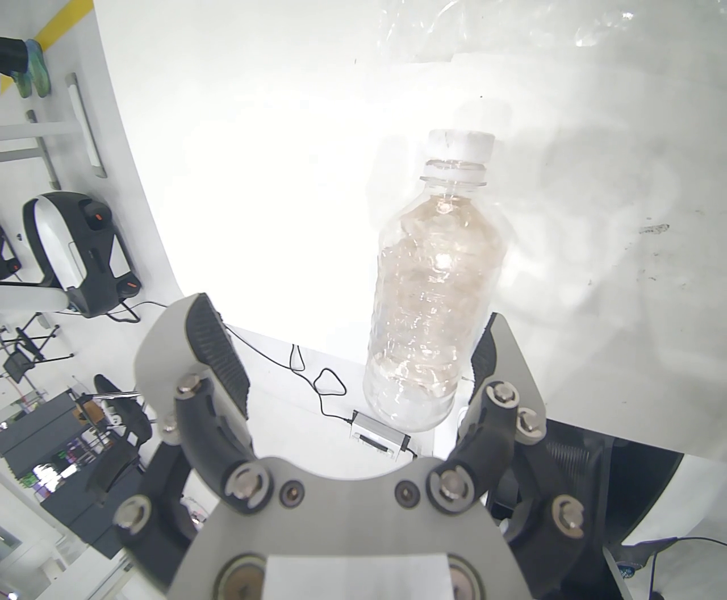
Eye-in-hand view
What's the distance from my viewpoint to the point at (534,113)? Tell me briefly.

It's about 5.1 inches away.

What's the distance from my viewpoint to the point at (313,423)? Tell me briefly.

It's about 58.1 inches away.

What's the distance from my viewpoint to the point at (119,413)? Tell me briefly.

It's about 61.9 inches away.

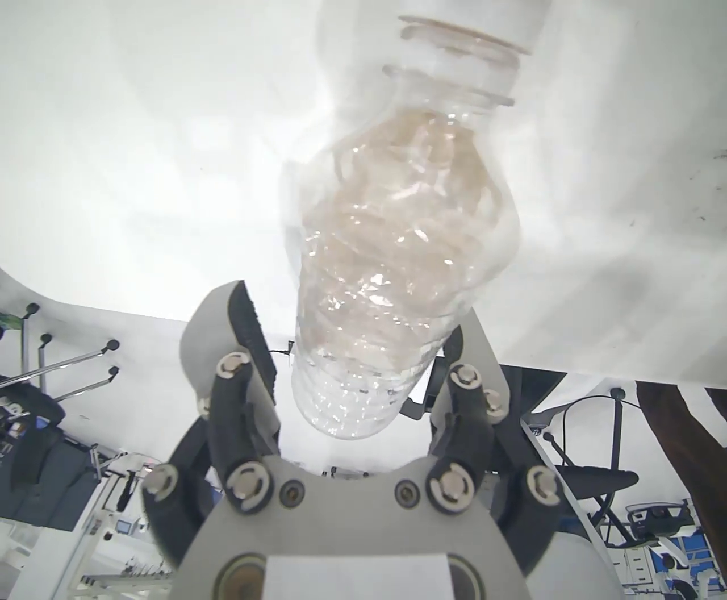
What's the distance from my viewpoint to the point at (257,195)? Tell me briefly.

It's about 4.7 inches away.

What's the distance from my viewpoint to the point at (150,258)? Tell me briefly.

It's about 6.2 inches away.

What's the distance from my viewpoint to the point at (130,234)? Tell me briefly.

It's about 5.8 inches away.

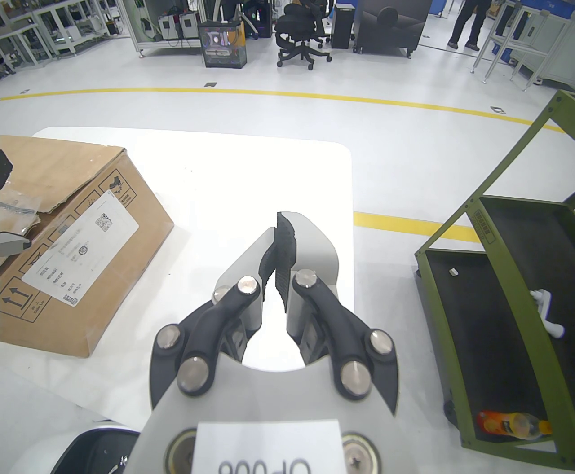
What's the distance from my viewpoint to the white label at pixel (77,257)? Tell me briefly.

It's about 9.8 inches away.

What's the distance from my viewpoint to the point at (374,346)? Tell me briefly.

It's about 2.8 inches away.

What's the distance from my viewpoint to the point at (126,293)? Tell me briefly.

It's about 13.0 inches away.

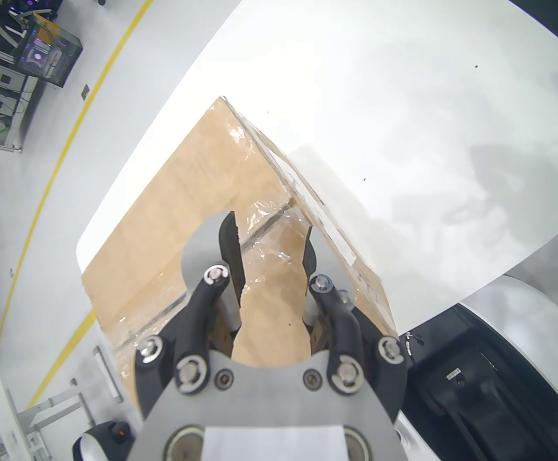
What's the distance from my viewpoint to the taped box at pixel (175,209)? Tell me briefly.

It's about 8.0 inches away.

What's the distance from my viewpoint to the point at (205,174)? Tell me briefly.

It's about 7.0 inches away.

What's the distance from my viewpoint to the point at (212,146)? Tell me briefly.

It's about 6.9 inches away.

